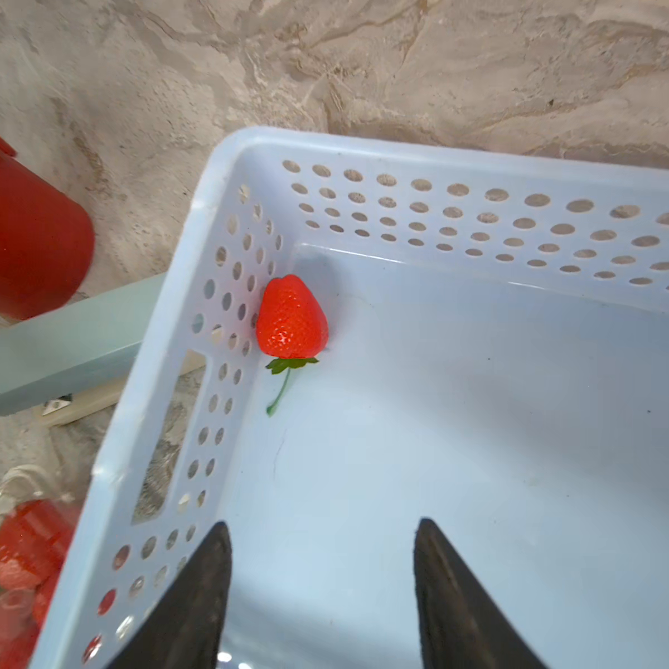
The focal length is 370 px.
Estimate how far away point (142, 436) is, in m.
0.142
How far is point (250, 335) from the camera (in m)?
0.204
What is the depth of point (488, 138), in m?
0.233
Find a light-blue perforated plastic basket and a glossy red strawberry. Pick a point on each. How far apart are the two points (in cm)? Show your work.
Light-blue perforated plastic basket: at (595, 382), depth ≈ 18.6 cm
Glossy red strawberry: at (290, 328), depth ≈ 18.7 cm
Difference in the image plane ≈ 15.4 cm
Depth difference = 18.7 − 18.6 = 0.1 cm
Distance = √(difference in the image plane² + depth difference²) = √(15.4² + 0.1²) = 15.4 cm
